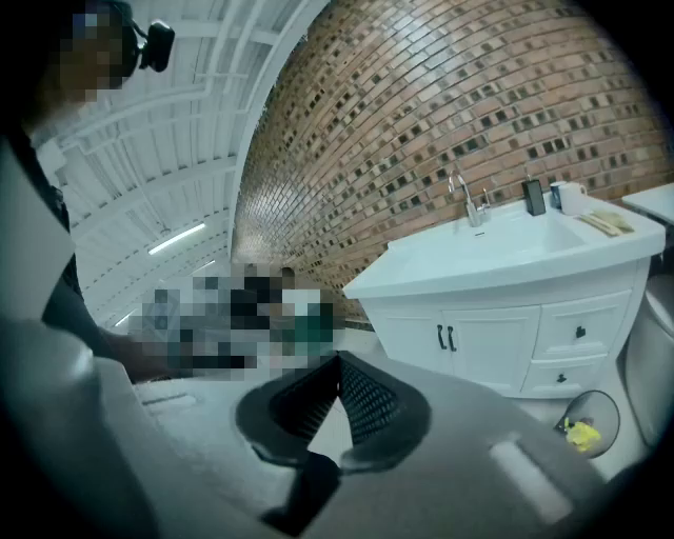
depth of point column 391, row 264:
0.691 m
sensor-to-point column 261, row 212 distance:
1.945 m
depth reading for point column 283, row 200:
1.505 m
depth reading for point column 429, row 305:
0.472 m
farther object (point column 388, row 268 | point column 264, row 265):
point column 264, row 265
point column 291, row 159 z distance from camera:
1.160 m
dist point column 261, row 212 to point column 429, row 305:
2.168 m
3D distance between point column 264, row 265 and point column 291, row 159:
2.081 m
